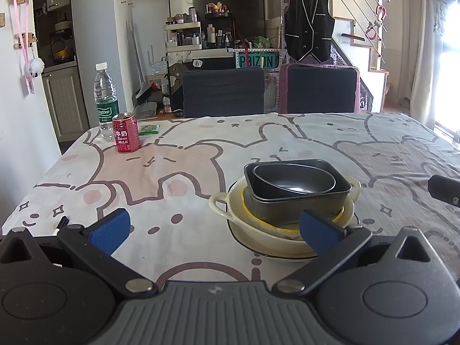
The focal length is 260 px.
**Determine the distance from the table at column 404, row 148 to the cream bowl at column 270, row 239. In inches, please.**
around 22.4 in

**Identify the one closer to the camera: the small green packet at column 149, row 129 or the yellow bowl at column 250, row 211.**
the yellow bowl

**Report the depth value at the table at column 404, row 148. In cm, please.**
around 58.2 cm

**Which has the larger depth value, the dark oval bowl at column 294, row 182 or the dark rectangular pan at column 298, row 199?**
the dark oval bowl

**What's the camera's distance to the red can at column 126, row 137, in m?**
around 0.626 m

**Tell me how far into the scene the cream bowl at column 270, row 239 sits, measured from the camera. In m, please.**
around 0.285 m

